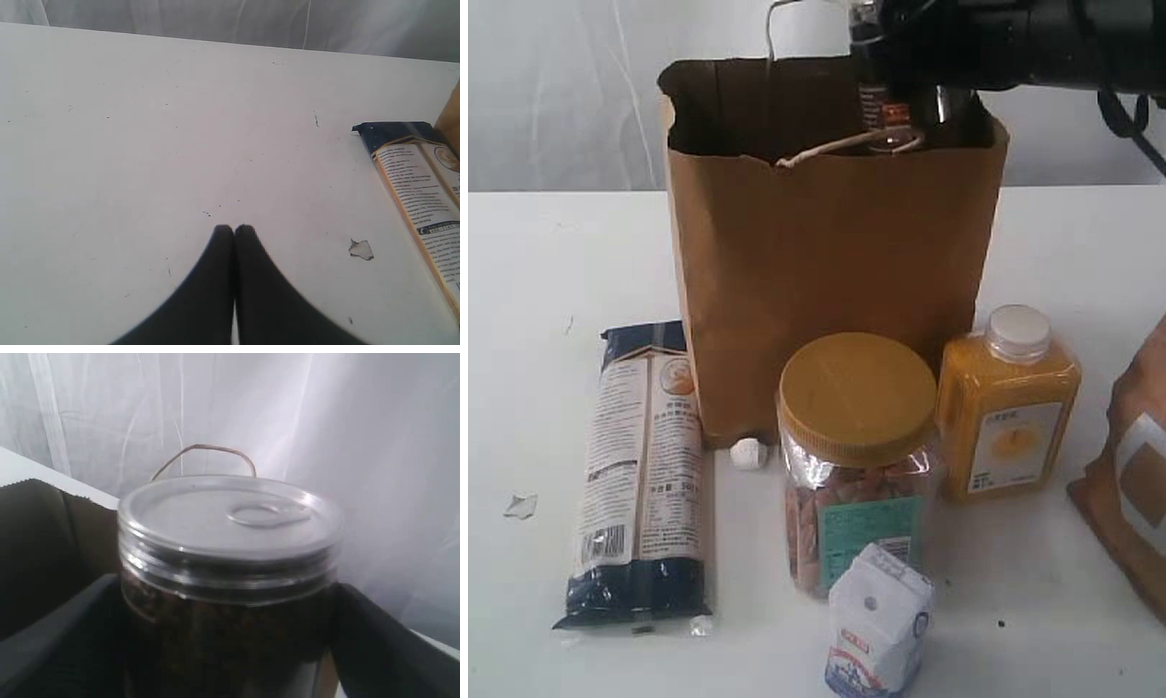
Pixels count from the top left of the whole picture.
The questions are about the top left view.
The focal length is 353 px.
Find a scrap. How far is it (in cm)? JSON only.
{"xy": [360, 250], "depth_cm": 31.0}
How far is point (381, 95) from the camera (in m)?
0.56
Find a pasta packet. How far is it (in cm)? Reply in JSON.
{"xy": [424, 200], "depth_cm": 33.7}
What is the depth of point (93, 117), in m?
0.45
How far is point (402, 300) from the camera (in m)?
0.27
